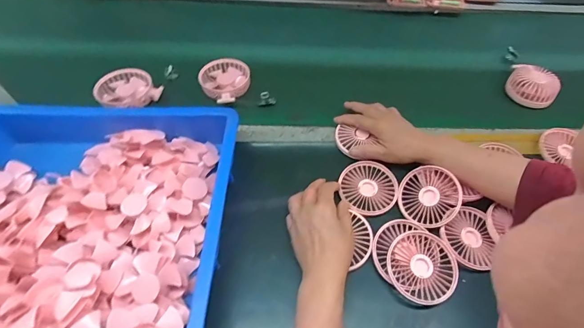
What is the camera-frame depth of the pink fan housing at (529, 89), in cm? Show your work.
Opposite edges: (504, 86), (561, 86)
Actual span across the line of sight: about 11.2 cm
Span in pixels = 561 - 504 = 57 px
Focal length: about 340 px
Depth = focal length * actual span / span in pixels = 340 * 11.2 / 57 = 66.8 cm
